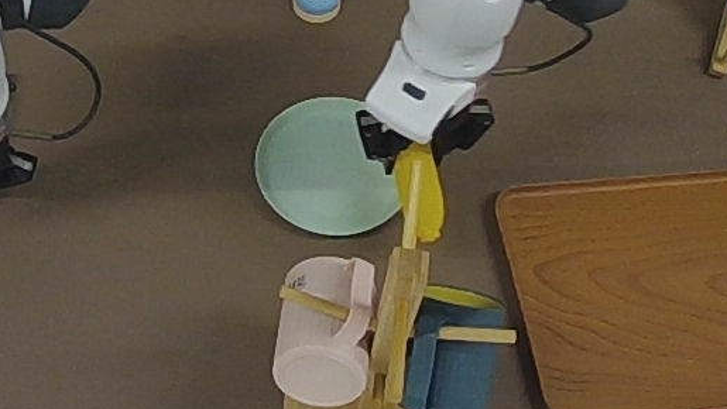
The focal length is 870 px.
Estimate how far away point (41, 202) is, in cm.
98.9
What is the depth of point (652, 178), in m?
1.01
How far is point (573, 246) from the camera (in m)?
0.96
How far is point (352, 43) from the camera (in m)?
1.13
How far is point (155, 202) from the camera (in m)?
0.99
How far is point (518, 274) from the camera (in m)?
0.94
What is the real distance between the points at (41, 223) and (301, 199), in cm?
29.2
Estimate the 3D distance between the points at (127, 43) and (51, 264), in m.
0.31
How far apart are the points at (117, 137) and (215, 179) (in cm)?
13.3
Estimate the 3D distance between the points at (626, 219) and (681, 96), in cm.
20.4
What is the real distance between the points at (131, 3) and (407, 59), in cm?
52.4
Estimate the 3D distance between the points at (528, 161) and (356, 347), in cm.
43.5
